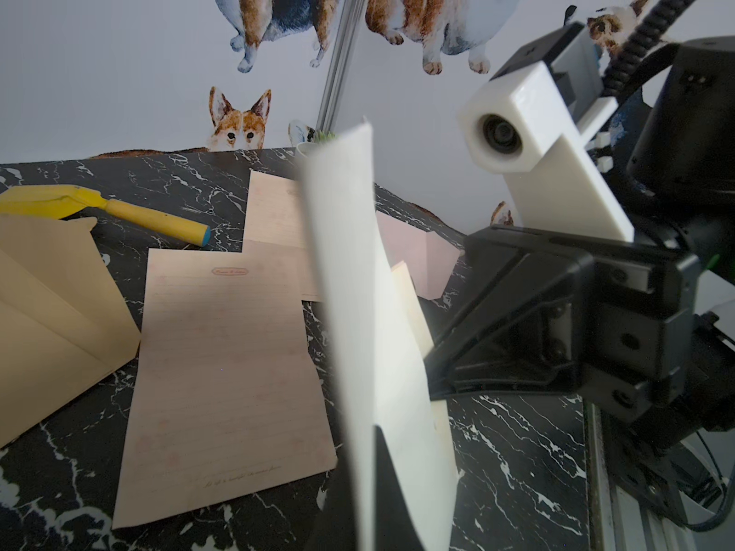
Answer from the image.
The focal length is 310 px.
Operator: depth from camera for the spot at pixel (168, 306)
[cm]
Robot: 27.2 centimetres from the camera.
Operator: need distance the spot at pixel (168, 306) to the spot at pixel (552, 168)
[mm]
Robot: Around 298 millimetres, point to point.
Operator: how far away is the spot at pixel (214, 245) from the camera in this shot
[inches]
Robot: I'd estimate 15.0 inches.
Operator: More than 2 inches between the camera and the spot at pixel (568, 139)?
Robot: Yes.
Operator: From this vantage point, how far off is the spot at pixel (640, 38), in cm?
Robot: Approximately 11.3 centimetres.
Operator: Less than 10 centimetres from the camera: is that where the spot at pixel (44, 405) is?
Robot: No.
